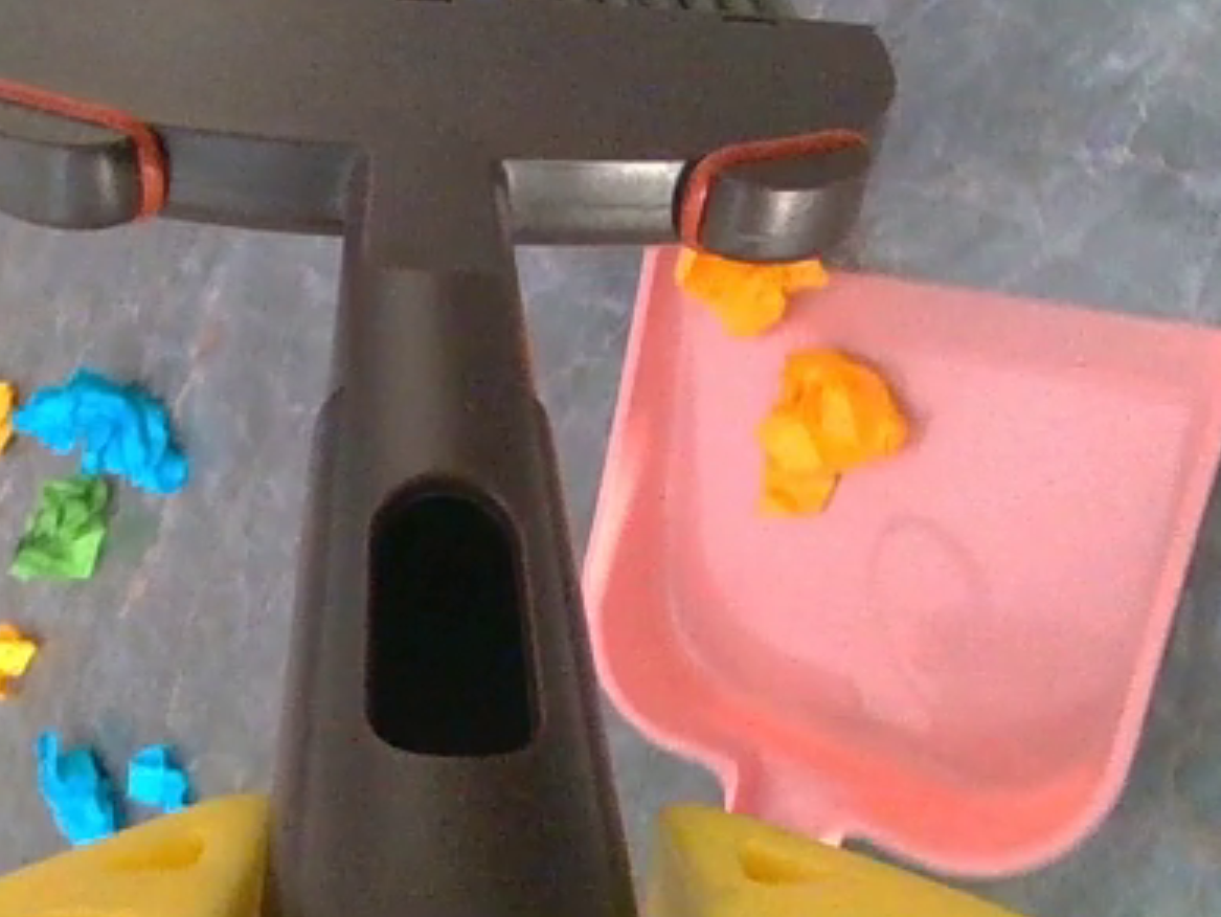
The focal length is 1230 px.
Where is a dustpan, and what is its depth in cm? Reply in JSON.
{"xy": [905, 670], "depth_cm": 30.7}
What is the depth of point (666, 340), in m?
0.341
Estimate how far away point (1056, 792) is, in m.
0.284
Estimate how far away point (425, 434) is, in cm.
10.6
